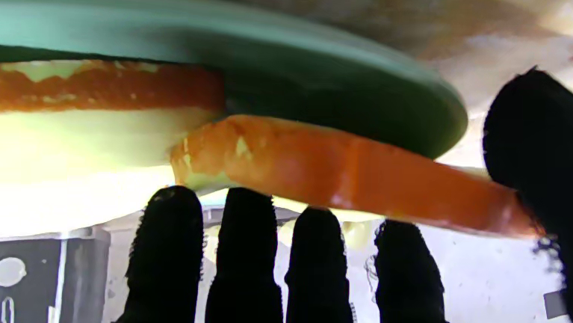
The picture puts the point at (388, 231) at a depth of 12.1 centimeters.
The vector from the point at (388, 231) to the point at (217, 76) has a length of 6.6 centimeters.
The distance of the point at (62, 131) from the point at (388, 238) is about 8.9 centimeters.
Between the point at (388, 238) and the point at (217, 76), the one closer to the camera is the point at (217, 76).
